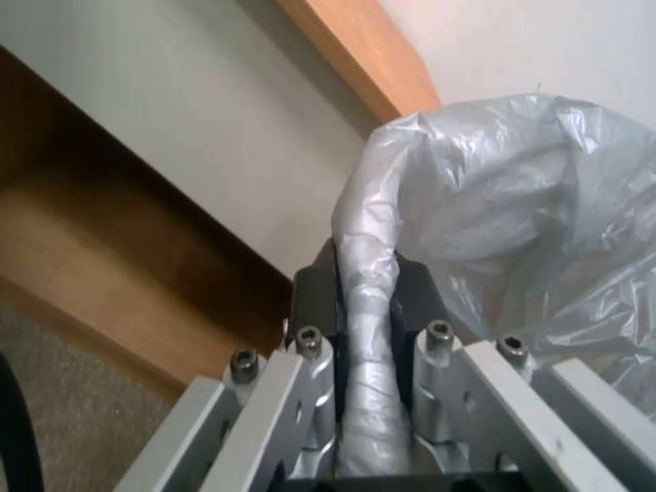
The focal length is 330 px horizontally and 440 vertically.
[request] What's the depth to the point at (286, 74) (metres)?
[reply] Roughly 0.242 m.
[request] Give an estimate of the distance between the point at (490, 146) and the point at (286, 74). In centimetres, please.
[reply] I'd say 15.8 cm.
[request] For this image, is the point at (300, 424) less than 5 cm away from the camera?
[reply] no
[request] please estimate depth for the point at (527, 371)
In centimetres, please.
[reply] Its depth is about 8.3 cm.
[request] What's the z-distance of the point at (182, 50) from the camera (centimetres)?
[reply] Estimated at 23.5 cm.
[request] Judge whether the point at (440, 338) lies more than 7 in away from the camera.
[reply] no
